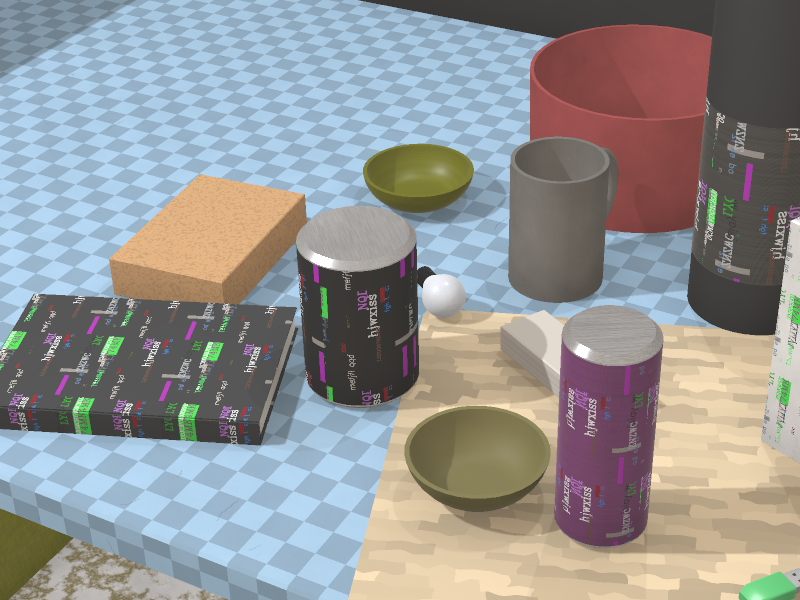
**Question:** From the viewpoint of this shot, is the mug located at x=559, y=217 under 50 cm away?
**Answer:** No

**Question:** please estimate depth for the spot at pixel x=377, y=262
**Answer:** 90.7 cm

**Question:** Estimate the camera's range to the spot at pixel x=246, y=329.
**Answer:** 101.1 cm

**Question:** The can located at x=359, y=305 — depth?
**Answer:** 91.8 cm

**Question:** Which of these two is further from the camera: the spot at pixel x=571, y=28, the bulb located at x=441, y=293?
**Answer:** The spot at pixel x=571, y=28

